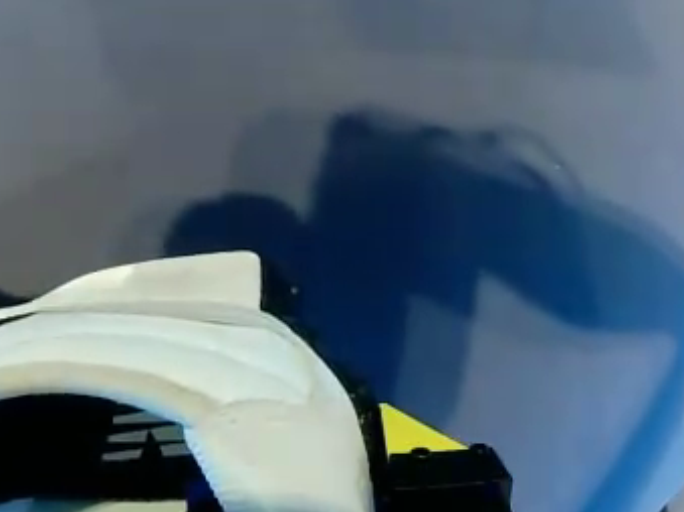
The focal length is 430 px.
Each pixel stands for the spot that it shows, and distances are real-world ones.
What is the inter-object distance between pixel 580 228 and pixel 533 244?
0.172 ft

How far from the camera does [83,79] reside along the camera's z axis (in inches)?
6.85

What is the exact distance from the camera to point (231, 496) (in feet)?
0.215

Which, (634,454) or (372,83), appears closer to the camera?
(372,83)

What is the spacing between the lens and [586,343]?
10.87 inches

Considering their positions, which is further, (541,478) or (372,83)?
(541,478)

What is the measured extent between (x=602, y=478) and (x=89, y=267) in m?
0.415

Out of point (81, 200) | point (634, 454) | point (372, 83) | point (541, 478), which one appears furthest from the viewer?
point (634, 454)

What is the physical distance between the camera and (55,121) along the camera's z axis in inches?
6.67

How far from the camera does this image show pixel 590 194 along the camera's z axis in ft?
0.923

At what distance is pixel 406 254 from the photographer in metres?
0.228

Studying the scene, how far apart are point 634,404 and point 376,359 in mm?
270

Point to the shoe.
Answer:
[81, 424]

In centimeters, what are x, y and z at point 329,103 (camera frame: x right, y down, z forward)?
(-0.7, -8.1, 21.6)

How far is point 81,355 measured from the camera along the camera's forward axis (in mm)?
79

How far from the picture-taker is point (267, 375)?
83 mm

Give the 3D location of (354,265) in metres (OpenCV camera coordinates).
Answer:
(0.006, 0.005, 0.218)

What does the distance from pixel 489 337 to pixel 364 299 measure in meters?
0.087
